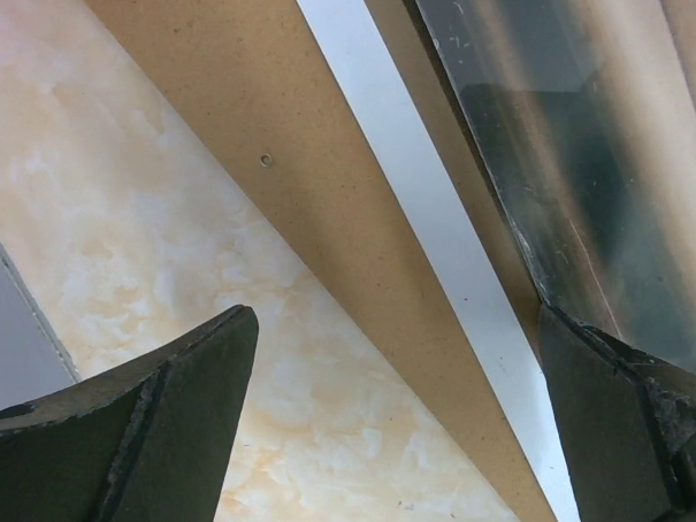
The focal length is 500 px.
What's the depth of the spot at pixel column 283, row 429 in this frame, in centimetres?
Answer:
18.6
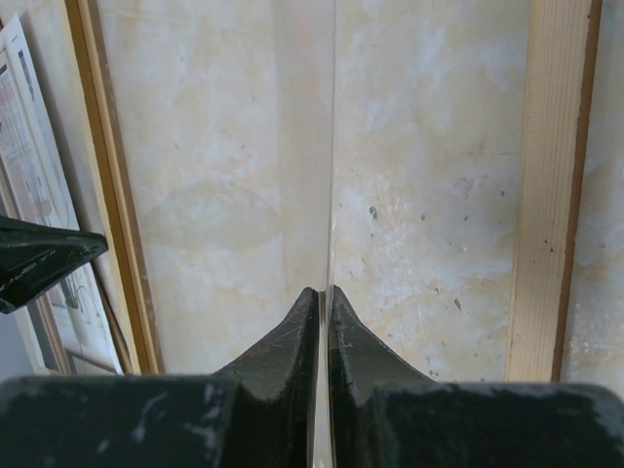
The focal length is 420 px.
What's the depth of the spot at pixel column 331, row 55 in this frame, in centimetres?
Answer:
19.3
